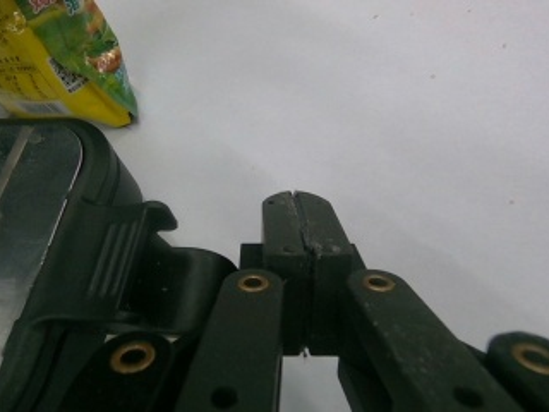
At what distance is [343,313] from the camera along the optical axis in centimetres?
7.4

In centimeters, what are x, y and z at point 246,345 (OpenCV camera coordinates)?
(-0.4, 2.0, 5.4)

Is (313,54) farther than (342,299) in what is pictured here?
Yes

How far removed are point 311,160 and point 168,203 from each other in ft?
0.237

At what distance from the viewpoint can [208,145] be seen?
0.197 metres

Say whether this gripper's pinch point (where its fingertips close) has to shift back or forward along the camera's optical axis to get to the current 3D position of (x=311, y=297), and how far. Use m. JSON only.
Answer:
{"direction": "back", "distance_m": 0.035}

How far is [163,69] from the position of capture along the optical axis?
0.236m

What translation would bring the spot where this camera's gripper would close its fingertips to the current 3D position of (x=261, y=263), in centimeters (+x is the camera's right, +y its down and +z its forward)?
(-0.8, 0.6, -3.1)

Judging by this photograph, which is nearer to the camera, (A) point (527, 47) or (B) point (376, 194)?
(B) point (376, 194)

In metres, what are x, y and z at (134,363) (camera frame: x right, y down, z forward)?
(-0.021, 0.023, 0.055)

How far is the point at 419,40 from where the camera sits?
21.9cm

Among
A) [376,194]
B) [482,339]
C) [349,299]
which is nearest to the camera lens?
[349,299]

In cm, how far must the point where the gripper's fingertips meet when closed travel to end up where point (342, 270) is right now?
3.7

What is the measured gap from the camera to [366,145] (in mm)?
183

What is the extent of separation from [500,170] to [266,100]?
0.395 ft

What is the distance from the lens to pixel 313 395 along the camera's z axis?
128mm

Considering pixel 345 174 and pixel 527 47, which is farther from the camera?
pixel 527 47

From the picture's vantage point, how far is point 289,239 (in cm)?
8.2

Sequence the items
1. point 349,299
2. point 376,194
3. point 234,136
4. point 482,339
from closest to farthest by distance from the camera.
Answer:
point 349,299
point 482,339
point 376,194
point 234,136

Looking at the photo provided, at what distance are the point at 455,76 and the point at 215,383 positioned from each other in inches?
8.11

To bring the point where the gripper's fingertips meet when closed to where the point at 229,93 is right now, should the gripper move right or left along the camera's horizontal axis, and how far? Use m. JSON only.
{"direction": "left", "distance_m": 0.032}

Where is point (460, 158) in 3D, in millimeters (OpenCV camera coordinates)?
(85, -22, 172)

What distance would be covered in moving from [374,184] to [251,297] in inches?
4.70

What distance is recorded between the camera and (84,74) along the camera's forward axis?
185 millimetres

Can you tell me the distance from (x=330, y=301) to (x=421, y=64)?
0.177m

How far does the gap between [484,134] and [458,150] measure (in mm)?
16

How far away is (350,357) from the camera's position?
0.071m
